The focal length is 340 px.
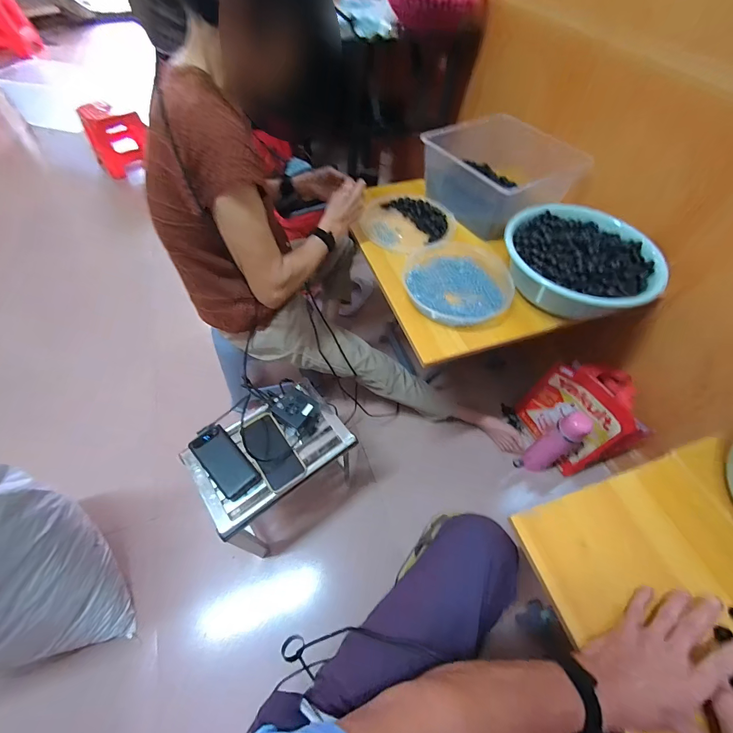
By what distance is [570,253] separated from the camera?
0.649m

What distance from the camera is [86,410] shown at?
1151 millimetres

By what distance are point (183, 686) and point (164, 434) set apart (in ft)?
2.590

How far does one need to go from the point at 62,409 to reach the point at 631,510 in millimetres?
1507

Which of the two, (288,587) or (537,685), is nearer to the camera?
(537,685)

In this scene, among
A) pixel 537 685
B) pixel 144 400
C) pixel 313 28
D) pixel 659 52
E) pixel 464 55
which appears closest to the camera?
pixel 537 685

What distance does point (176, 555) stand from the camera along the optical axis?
2.694ft

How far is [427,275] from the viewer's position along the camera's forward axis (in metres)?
0.724

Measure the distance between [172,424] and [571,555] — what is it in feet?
4.275

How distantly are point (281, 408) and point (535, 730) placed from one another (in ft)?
1.873

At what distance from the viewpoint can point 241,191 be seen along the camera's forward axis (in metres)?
0.518

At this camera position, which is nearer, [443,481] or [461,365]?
[443,481]

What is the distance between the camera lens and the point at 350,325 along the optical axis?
50.10 inches

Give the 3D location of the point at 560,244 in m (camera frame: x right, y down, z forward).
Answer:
(0.376, -0.237, 0.662)

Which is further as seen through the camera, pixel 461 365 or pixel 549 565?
pixel 461 365

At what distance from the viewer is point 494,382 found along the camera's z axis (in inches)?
46.14

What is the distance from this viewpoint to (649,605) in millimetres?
410

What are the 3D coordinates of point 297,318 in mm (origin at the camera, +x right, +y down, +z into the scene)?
(-163, -113, 806)

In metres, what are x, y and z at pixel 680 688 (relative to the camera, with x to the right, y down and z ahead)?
(0.324, 0.333, 0.353)

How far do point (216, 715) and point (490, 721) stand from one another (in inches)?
28.74

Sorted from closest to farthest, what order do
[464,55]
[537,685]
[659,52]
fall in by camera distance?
[537,685] → [659,52] → [464,55]

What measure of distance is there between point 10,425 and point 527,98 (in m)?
1.720

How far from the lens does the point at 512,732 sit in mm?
288
